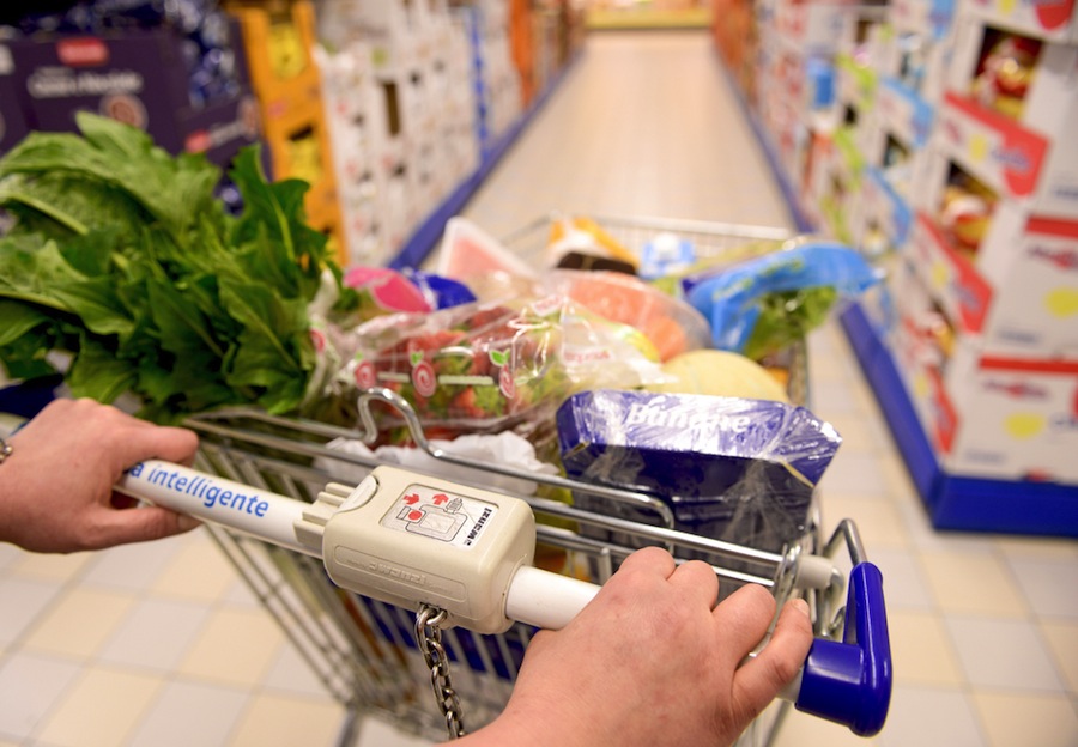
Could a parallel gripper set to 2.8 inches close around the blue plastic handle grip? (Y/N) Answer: Y.
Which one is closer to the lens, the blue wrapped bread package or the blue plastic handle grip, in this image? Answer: The blue plastic handle grip.
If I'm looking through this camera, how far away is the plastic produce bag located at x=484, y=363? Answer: 27.2 inches.
